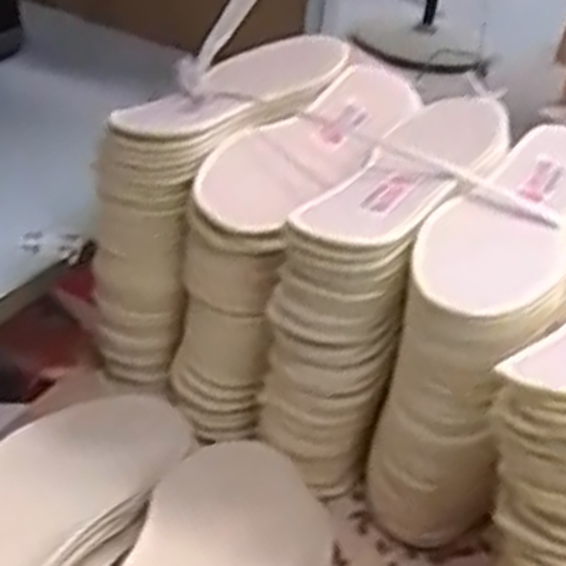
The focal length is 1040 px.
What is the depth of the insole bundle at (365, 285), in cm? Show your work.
Endpoints: (491, 100), (312, 489)
Physical size ~ 27.0 cm
Size in the image = sqrt((491 - 312)**2 + (489 - 100)**2) = 428 px
Depth = focal length * physical size / size in the image = 1040 * 27.0 / 428 = 65.6 cm
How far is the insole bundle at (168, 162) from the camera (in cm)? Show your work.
Endpoints: (312, 36), (115, 380)
Physical size ~ 27.0 cm
Size in the image = sqrt((312 - 115)**2 + (380 - 36)**2) = 396 px
Depth = focal length * physical size / size in the image = 1040 * 27.0 / 396 = 70.9 cm
